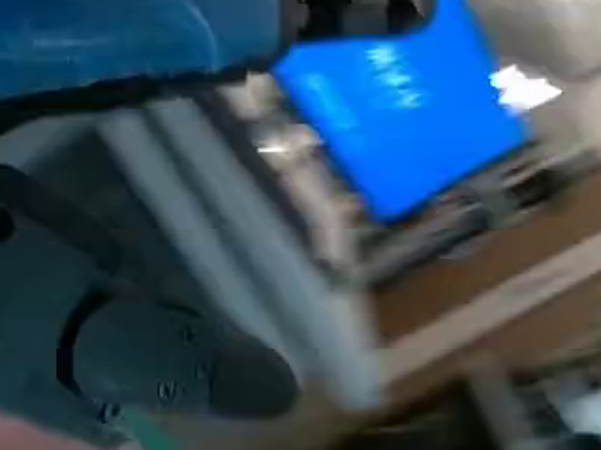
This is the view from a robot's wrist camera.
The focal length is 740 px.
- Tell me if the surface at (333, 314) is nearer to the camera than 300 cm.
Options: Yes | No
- Yes
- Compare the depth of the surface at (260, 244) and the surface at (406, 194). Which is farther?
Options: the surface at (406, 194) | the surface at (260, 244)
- the surface at (406, 194)
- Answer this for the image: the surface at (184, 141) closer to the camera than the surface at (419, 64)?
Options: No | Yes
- Yes
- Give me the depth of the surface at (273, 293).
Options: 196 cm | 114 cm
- 114 cm
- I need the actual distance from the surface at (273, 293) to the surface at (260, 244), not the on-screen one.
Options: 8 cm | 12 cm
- 8 cm
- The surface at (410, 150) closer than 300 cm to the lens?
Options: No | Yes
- Yes
